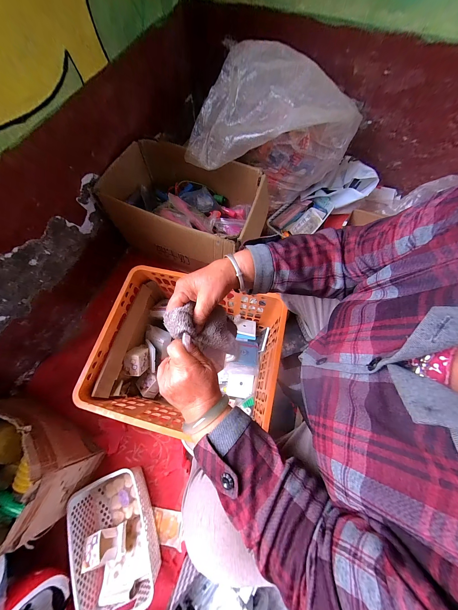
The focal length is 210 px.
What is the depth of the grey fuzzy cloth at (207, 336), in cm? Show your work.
Edges: (163, 320), (236, 331)
True size ≈ 11.2 cm
Size in pixels = √((236 − 163)² + (331 − 320)²) = 74 px
Depth = focal length × true size / size in pixels = 210 × 11.2 / 74 = 31.8 cm
